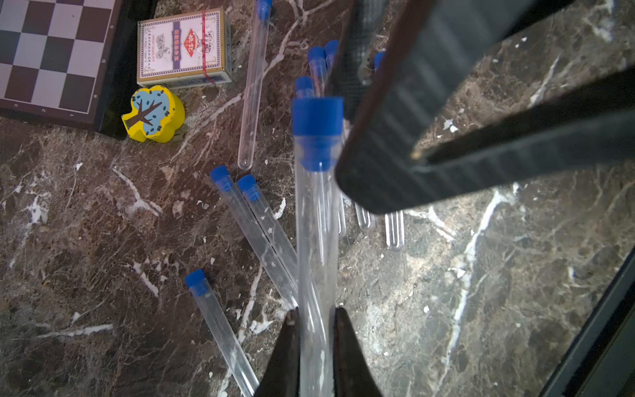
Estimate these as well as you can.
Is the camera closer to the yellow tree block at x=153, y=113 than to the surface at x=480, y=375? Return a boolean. false
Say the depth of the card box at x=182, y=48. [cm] 21.0 cm
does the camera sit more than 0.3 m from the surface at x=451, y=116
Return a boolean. false
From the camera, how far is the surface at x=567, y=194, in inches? 7.1 in
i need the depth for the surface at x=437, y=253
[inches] 7.4 in
